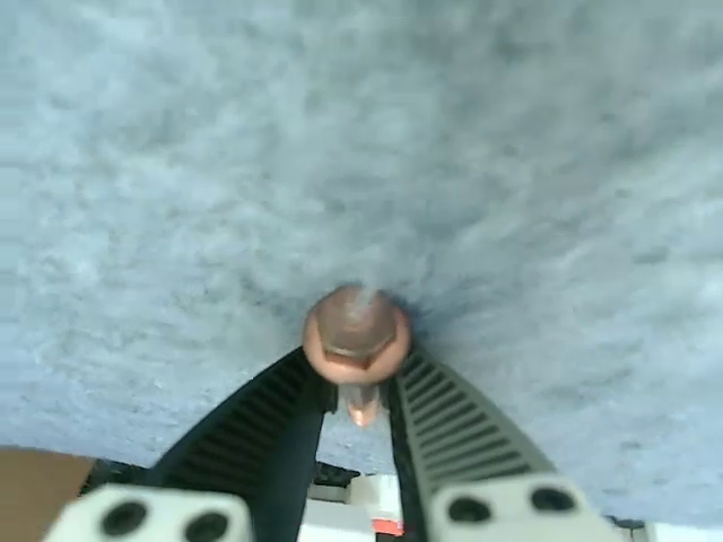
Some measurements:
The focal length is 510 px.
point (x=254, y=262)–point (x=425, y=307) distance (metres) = 0.03
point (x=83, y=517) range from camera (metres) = 0.07
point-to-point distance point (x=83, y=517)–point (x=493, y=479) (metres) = 0.06
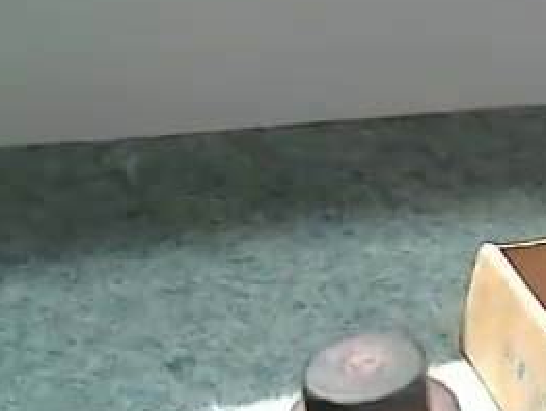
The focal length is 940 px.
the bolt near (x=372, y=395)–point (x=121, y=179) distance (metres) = 0.36
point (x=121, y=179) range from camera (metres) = 0.46
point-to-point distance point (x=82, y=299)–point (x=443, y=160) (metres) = 0.21
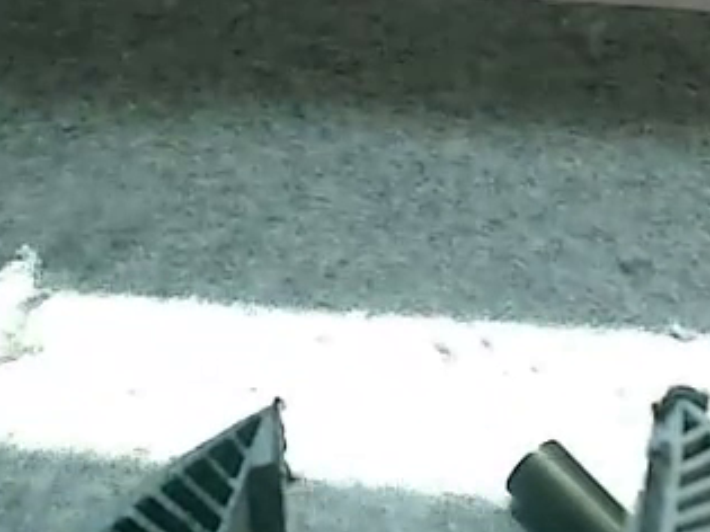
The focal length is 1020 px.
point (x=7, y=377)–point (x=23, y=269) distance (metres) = 0.04
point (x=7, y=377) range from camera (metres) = 0.27
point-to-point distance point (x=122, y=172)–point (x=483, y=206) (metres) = 0.12
